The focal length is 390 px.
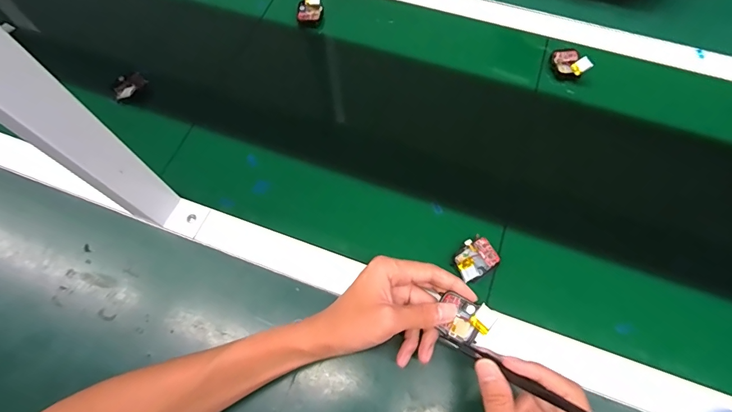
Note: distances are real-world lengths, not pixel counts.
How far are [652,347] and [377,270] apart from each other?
282 millimetres

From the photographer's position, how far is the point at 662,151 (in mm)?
530

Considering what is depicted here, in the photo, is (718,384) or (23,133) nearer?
(23,133)

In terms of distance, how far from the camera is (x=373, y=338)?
0.33m

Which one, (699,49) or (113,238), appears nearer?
(113,238)

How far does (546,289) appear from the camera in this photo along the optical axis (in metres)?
0.42

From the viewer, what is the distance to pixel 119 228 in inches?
17.41

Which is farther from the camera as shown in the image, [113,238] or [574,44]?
[574,44]

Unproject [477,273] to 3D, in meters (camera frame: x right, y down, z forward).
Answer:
(0.117, 0.071, 0.409)

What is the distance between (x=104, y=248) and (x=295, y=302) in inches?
8.87

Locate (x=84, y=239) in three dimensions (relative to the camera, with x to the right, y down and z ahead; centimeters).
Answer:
(-31.6, 3.8, 43.9)

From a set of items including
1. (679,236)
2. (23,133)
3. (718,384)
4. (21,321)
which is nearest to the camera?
(23,133)

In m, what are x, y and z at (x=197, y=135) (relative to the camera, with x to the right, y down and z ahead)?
(-0.216, -0.090, 0.501)

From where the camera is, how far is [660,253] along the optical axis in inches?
21.02

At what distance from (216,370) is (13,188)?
0.36m

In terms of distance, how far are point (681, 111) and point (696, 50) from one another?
0.09 m

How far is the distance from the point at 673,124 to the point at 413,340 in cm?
46.1

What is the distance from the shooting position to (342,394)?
378 mm

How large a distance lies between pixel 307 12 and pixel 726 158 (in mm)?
590

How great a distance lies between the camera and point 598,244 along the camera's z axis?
1.905 feet

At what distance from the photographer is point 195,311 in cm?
41.0

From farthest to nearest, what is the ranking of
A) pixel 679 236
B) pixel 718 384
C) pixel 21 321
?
pixel 679 236 > pixel 21 321 > pixel 718 384

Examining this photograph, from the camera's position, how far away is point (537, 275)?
0.42 m
